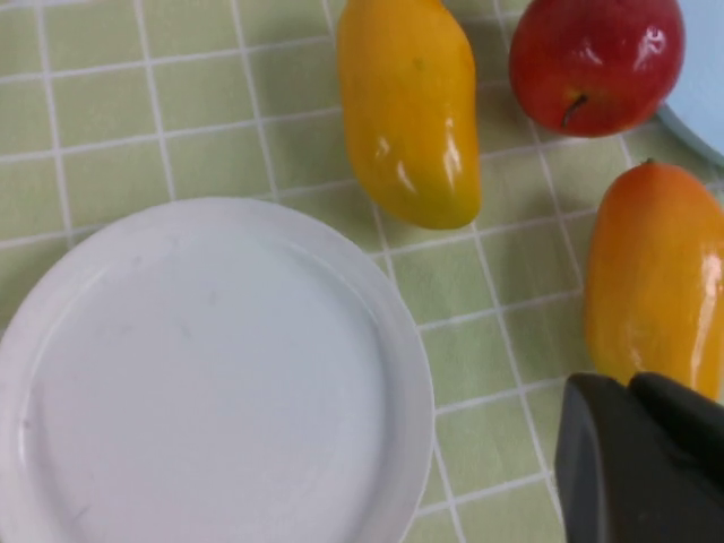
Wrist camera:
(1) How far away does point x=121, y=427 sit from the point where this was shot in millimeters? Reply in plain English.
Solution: In camera coordinates, point x=121, y=427 has a depth of 297 millimetres.
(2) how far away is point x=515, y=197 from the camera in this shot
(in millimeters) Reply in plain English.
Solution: The distance between the lens and point x=515, y=197 is 354 millimetres.
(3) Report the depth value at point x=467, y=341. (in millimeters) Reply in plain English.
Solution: In this image, the depth of point x=467, y=341 is roughly 331 millimetres.
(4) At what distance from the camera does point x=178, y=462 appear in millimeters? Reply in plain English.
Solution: The distance between the lens and point x=178, y=462 is 297 millimetres.
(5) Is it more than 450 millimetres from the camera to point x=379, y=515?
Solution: No.
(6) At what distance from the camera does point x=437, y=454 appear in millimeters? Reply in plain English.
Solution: The depth at point x=437, y=454 is 316 millimetres.
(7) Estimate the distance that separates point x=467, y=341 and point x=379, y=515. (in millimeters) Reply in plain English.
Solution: The real-world distance between point x=467, y=341 and point x=379, y=515 is approximately 91 millimetres.
